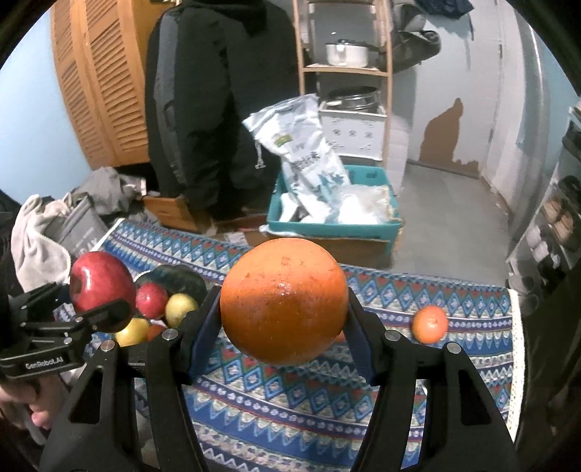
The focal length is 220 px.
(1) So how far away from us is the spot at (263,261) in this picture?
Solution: approx. 3.7 inches
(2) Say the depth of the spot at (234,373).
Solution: approx. 11.6 inches
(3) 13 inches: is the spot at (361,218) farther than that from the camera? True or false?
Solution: true
